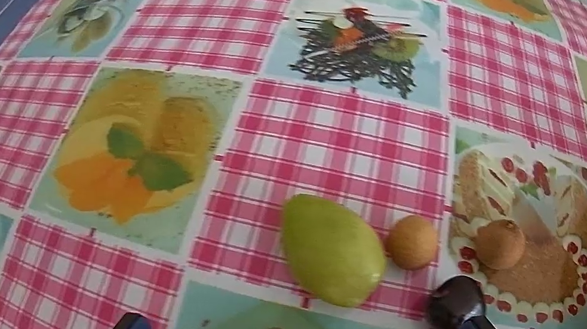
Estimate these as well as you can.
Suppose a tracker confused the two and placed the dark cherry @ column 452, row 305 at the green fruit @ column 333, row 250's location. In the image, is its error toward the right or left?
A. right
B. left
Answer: B
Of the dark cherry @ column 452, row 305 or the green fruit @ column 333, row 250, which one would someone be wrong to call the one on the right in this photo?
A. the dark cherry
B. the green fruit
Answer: B
